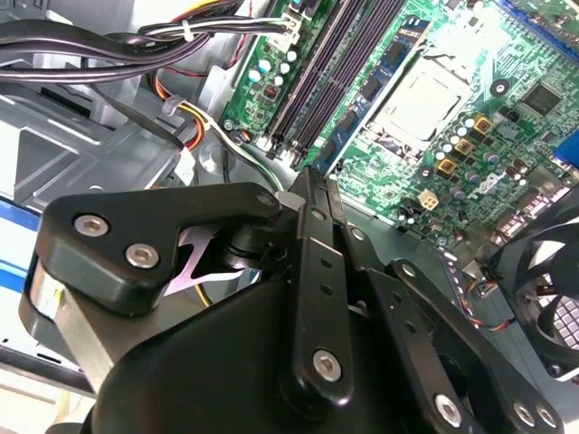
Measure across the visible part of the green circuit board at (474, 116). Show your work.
True size ≈ 16.1 cm
Edges: (403, 228), (529, 32)
Apparent size = sqrt((529 - 403)^2 + (228 - 32)^2) = 233 px
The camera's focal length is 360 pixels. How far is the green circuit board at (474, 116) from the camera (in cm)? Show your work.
Depth = focal length * true size / apparent size = 360 * 16.1 / 233 = 24.9 cm
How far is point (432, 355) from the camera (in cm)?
7.8
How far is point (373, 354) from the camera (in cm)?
8.1
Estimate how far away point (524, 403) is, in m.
0.082
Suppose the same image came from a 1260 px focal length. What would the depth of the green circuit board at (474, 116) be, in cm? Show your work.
Depth = focal length * true size / apparent size = 1260 * 16.1 / 233 = 87.1 cm
